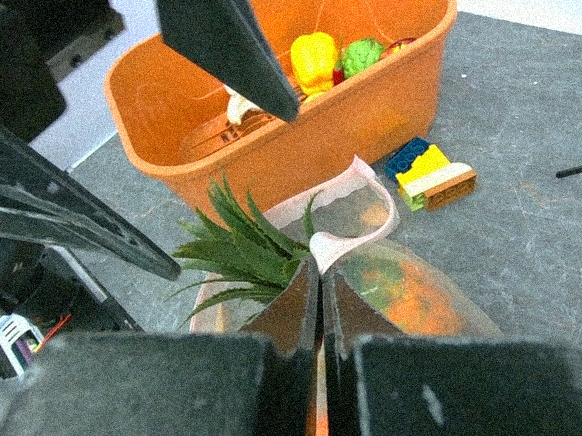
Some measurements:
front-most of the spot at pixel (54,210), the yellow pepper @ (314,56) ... The spot at pixel (54,210)
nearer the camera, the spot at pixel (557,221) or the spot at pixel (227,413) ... The spot at pixel (227,413)
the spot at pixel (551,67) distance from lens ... 526 millimetres
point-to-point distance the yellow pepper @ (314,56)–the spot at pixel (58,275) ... 435 millimetres
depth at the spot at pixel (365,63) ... 508 millimetres
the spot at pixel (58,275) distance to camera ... 504 millimetres
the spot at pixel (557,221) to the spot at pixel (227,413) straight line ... 475 millimetres
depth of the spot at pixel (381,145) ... 472 millimetres
